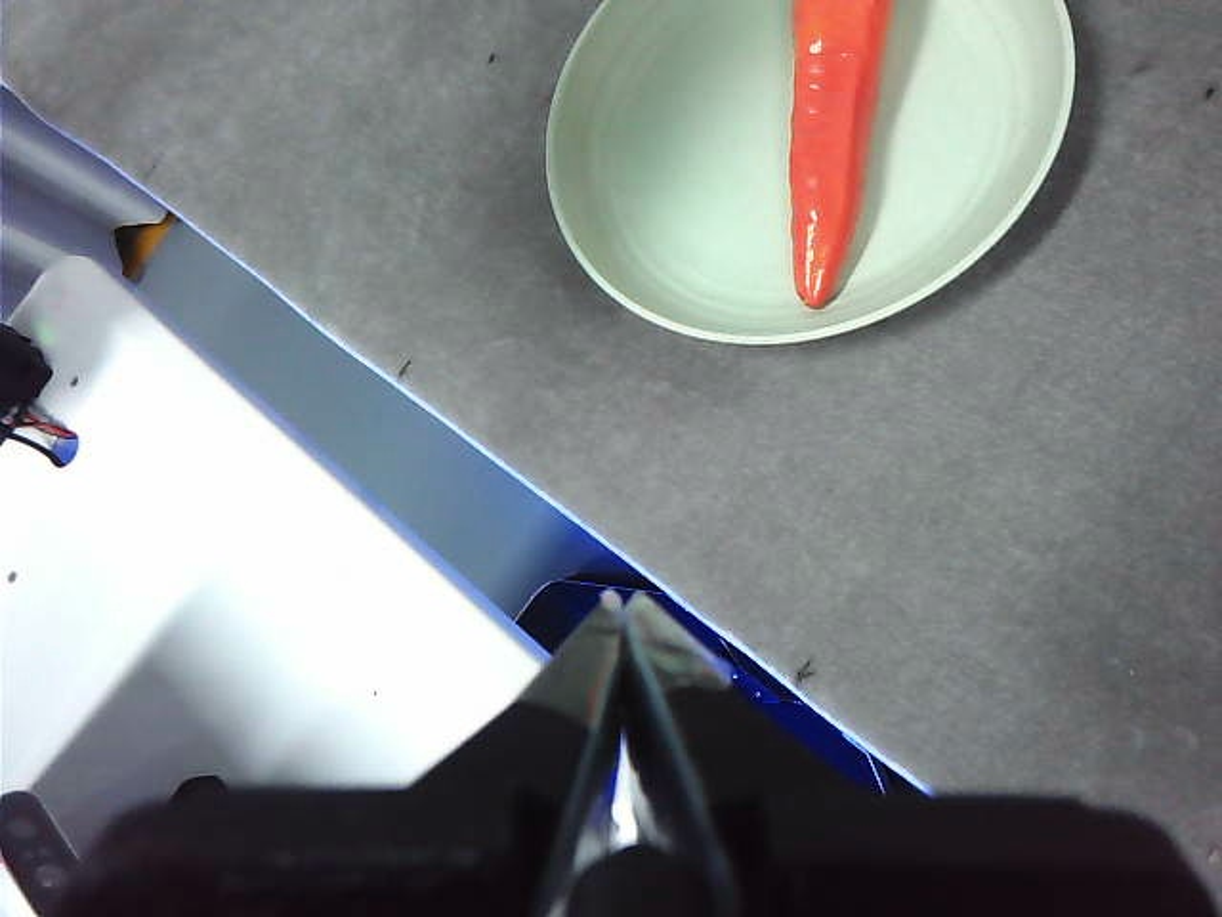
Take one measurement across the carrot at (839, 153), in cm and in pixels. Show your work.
Real size ~ 2.8 cm
Edges: (790, 152), (867, 154)
Size in pixels = sqrt((867 - 790)**2 + (154 - 152)**2) = 77 px
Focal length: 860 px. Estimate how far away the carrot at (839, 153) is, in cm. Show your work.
Depth = focal length * real size / size in pixels = 860 * 2.8 / 77 = 31.3 cm
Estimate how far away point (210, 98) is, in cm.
47.4
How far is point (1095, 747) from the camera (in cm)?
26.8
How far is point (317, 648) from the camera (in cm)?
37.7
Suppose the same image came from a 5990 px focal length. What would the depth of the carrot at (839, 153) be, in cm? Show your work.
Depth = focal length * real size / size in pixels = 5990 * 2.8 / 77 = 217.8 cm
